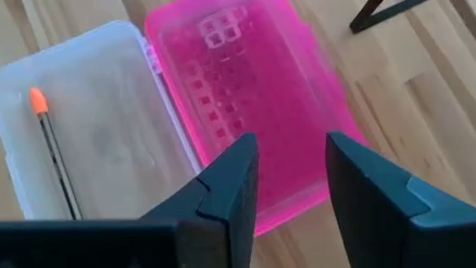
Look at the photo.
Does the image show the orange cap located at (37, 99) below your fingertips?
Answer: No.
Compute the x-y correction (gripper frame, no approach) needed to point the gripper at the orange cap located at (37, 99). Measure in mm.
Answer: Move the gripper 214 millimetres left and 66 millimetres down.
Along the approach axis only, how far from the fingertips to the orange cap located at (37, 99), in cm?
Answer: The orange cap located at (37, 99): 19.5 centimetres.
